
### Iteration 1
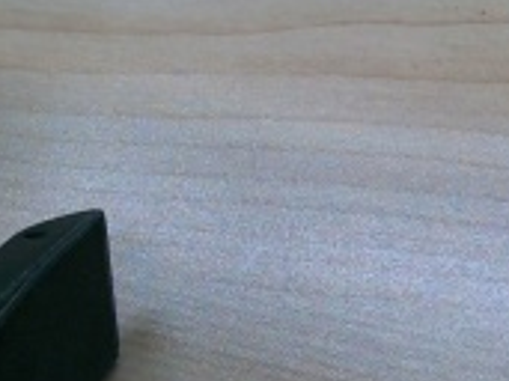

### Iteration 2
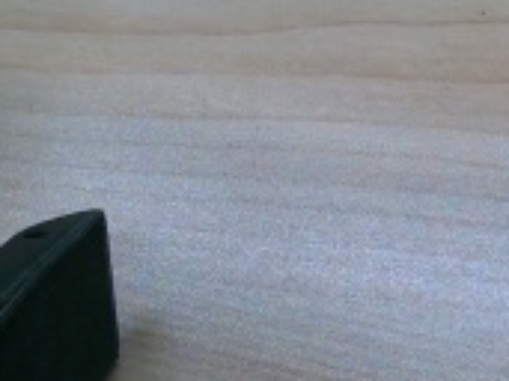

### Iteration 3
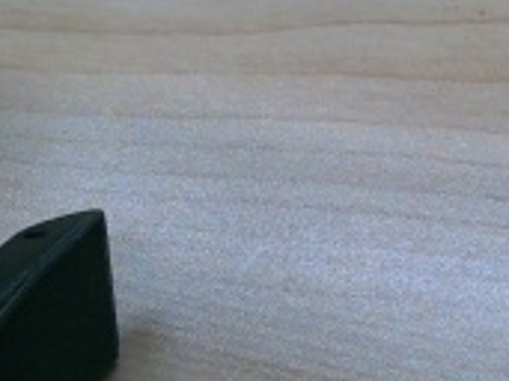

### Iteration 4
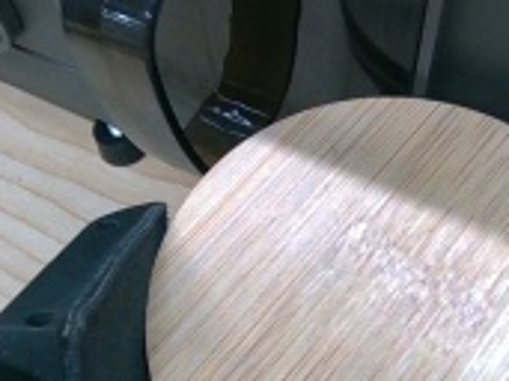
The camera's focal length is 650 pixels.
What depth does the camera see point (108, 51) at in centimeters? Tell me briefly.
The z-distance from the camera to point (108, 51) is 10.0 cm.

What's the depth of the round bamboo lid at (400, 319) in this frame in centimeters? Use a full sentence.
The round bamboo lid at (400, 319) has a depth from the camera of 8.1 cm.

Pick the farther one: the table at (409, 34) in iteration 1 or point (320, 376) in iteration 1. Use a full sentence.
Out of the table at (409, 34) in iteration 1 and point (320, 376) in iteration 1, the one further from the camera is the table at (409, 34) in iteration 1.

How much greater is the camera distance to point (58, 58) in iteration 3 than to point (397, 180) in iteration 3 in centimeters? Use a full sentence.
The range offset of point (58, 58) in iteration 3 beyond point (397, 180) in iteration 3 is 2.0 cm.

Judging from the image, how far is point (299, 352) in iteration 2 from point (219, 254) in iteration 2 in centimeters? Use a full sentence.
distance from point (299, 352) in iteration 2 to point (219, 254) in iteration 2 is roughly 2.2 cm

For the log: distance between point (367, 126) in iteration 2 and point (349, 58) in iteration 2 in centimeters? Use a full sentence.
As the crow flies, point (367, 126) in iteration 2 to point (349, 58) in iteration 2 is 1.7 cm.

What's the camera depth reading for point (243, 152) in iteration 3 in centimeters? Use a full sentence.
The camera sees point (243, 152) in iteration 3 at a depth of 12.0 cm.

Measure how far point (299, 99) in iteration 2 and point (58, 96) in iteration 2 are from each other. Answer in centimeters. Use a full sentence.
In the real scene, point (299, 99) in iteration 2 and point (58, 96) in iteration 2 are separated by 4.7 cm, point to point.

